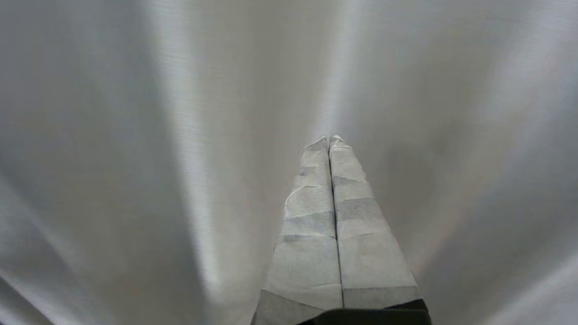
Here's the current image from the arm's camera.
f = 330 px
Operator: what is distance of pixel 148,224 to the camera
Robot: 30.2 centimeters
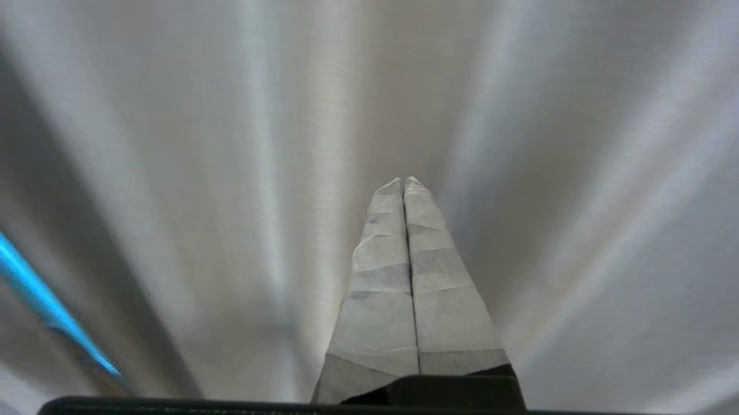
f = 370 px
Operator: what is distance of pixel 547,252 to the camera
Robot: 24.8 centimeters
